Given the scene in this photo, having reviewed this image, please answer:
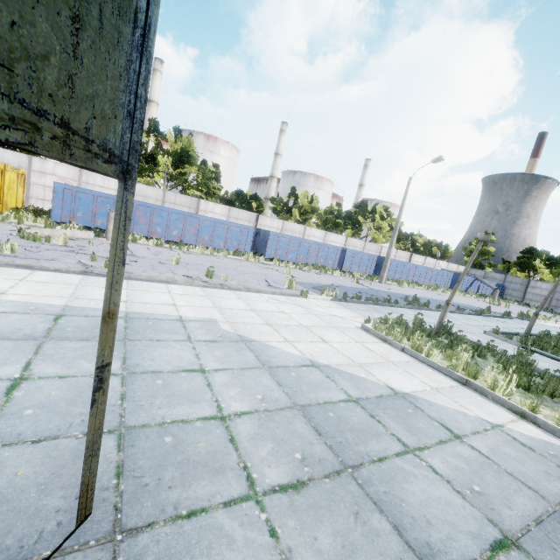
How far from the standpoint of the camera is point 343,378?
474 centimetres

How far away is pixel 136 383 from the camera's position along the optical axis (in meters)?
3.39

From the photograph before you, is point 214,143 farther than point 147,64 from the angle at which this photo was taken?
Yes

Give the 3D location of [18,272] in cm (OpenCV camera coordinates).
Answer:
(-599, -17, 642)

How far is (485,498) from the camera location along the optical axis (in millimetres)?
2811

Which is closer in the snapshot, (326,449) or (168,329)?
(326,449)

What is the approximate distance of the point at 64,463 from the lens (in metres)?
2.21

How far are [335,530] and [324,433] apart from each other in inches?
43.3

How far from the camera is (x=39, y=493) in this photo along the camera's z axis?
1962 mm

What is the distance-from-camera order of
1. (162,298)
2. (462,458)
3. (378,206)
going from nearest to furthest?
(462,458)
(162,298)
(378,206)

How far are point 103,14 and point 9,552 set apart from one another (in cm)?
281

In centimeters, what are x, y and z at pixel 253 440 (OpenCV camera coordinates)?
(-28, 166, 289)

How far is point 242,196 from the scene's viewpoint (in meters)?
31.8

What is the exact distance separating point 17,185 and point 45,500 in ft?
70.4

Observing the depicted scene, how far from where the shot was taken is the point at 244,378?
405 cm

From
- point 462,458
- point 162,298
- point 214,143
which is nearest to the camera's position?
point 462,458

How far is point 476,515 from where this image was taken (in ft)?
8.46

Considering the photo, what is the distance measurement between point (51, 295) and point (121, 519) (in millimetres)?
5146

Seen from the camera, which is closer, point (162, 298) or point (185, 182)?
point (162, 298)

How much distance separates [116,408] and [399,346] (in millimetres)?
6154

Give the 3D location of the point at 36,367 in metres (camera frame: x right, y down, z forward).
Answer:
(-2.86, 1.02, 3.29)

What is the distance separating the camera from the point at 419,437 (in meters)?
3.56

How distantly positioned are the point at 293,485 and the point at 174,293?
6.00 m
